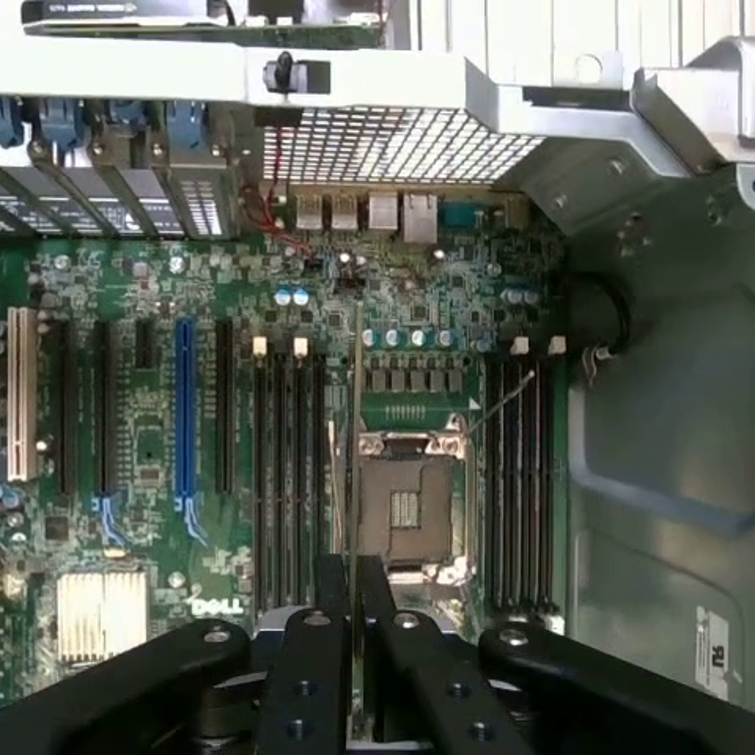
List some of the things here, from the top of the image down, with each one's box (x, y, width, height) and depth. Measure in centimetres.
- blue plastic clip: [39, 98, 46, 51], 20.0 cm
- blue plastic clip: [107, 99, 41, 32], 20.7 cm
- blue plastic clip: [167, 102, 41, 47], 20.5 cm
- white PCI slot: [8, 308, 30, 173], 30.4 cm
- blue PCIe slot: [173, 318, 33, 226], 31.7 cm
- black RAM slot: [215, 319, 21, 176], 32.0 cm
- black RAM slot: [94, 321, 24, 174], 31.7 cm
- black RAM slot: [55, 322, 24, 177], 31.3 cm
- black RAM slot: [272, 354, 17, 253], 32.5 cm
- black RAM slot: [310, 355, 17, 202], 32.8 cm
- black RAM slot: [289, 357, 21, 249], 32.6 cm
- black RAM slot: [252, 359, 19, 254], 32.4 cm
- black RAM slot: [484, 362, 21, 248], 33.4 cm

